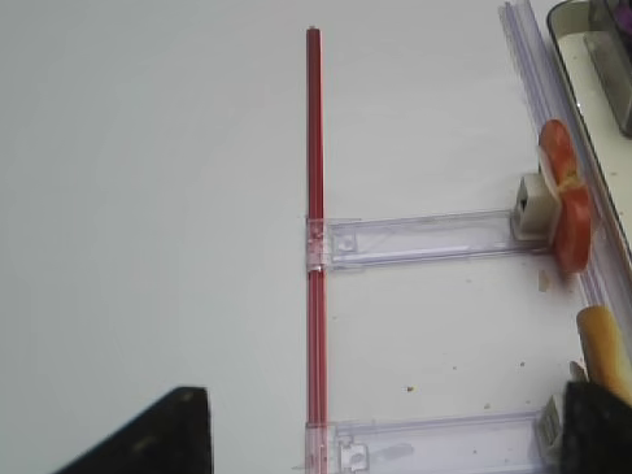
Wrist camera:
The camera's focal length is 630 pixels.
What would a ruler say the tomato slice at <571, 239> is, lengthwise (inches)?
That's around 1.8 in.
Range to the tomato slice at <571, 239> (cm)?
Estimated at 34.6 cm.
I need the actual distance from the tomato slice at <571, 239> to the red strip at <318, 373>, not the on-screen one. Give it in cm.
Around 15.8 cm, point to point.
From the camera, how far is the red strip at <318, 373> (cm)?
I'd say 36.0 cm.
